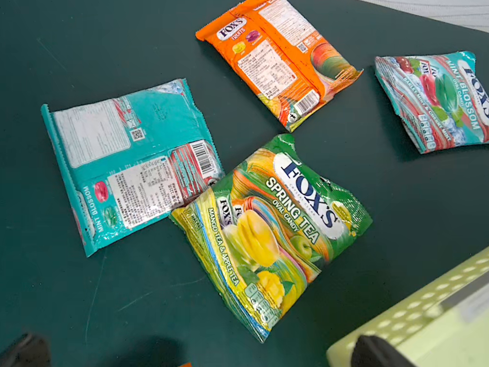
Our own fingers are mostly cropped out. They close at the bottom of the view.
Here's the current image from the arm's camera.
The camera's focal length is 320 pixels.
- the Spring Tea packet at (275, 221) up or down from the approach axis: down
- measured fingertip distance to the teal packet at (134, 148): 23.4 centimetres
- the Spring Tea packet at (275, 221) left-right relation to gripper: right
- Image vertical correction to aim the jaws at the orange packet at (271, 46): up
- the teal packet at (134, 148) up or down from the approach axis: down
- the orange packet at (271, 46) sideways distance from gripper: 8.5 centimetres to the right
